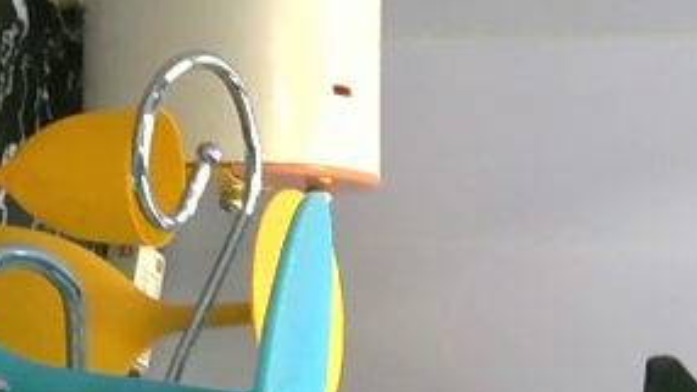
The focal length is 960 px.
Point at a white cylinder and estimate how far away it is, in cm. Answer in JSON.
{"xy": [276, 1], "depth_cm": 66.2}
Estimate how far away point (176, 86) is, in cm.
67.7
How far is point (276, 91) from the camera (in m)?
0.66
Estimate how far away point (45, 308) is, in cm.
31.8
